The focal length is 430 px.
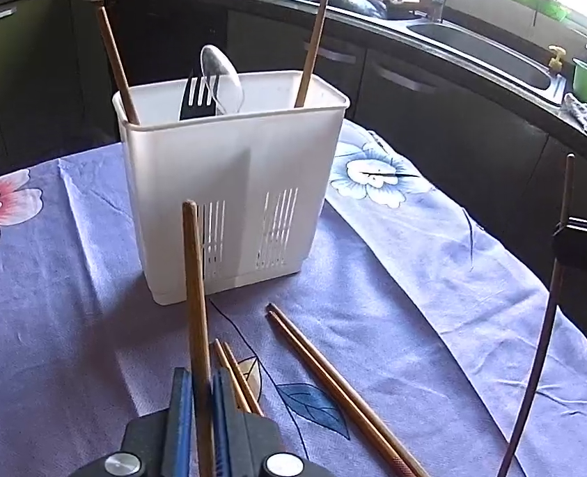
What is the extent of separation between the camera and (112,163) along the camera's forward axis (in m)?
0.454

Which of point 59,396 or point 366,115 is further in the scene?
point 366,115

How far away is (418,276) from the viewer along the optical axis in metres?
0.392

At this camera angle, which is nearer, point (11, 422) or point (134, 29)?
point (11, 422)

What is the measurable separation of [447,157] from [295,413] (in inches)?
27.75

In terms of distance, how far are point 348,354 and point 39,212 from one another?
0.326 metres

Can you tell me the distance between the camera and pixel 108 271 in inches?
13.18

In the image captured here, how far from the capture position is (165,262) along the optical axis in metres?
0.287

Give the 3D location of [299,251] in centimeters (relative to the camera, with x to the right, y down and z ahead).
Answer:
(0.5, 1.1, 34.9)

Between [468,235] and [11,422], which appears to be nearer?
[11,422]

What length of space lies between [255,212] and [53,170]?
28.9 cm

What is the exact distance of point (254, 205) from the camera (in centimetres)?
28.8

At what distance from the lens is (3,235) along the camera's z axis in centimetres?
34.9

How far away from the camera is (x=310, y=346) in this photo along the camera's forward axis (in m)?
0.310

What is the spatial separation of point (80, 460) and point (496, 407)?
1.014 feet

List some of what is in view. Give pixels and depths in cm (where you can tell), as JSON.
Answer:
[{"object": "light chopstick", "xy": [197, 295]}, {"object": "table", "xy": [37, 309], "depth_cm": 29.3}, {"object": "white holder", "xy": [232, 191], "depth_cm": 27.1}]

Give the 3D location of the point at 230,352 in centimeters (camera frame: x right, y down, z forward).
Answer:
(-4.4, 8.2, 29.8)

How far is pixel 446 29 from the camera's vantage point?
3.484 feet
